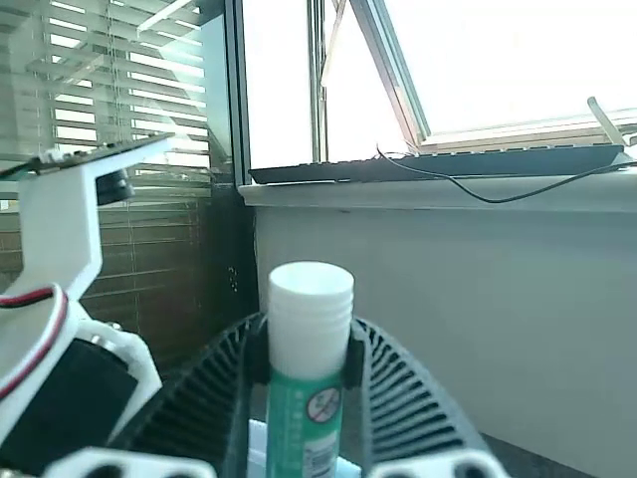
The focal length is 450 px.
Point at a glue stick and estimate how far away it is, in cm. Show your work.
Pixel: (302, 338)
Endpoints: (271, 369), (342, 370)
Size in the image = √((342 − 271)² + (370 − 369)²) = 71 px
Real size ≈ 1.8 cm
Depth = focal length × real size / size in the image = 450 × 1.8 / 71 = 11.4 cm
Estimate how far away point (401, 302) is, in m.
0.544
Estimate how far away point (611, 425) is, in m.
0.390
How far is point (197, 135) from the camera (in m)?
0.711
